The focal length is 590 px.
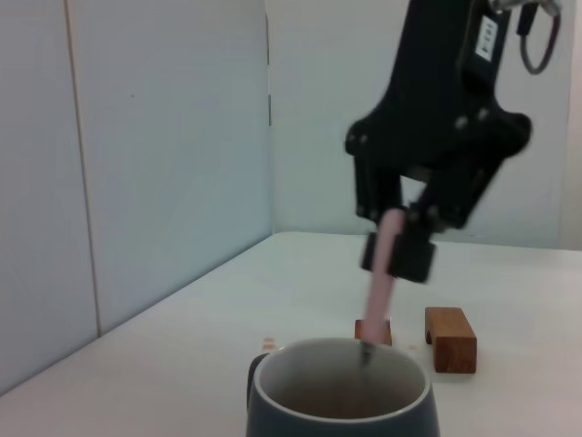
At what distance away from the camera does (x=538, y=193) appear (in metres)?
0.798

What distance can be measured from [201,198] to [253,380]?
463 millimetres

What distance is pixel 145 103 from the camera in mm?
597

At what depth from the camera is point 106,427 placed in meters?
0.400

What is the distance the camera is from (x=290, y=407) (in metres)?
0.294

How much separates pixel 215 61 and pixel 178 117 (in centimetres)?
11.1

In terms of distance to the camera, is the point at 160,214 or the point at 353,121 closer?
the point at 160,214

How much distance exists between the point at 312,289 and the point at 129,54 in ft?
1.009

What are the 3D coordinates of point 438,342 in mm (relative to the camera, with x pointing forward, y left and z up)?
(450, -110, -93)

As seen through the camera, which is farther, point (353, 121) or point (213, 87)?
point (353, 121)

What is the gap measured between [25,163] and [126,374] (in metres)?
0.183

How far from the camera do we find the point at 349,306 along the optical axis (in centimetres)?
59.6

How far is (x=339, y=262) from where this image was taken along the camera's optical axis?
744 mm

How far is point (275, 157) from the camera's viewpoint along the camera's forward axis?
0.905 metres

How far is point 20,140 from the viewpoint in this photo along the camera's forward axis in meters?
0.451

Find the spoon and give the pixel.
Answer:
[379, 291]

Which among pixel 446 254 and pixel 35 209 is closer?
pixel 35 209

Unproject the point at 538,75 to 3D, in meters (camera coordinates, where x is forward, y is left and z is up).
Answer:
(0.766, -0.312, 0.180)
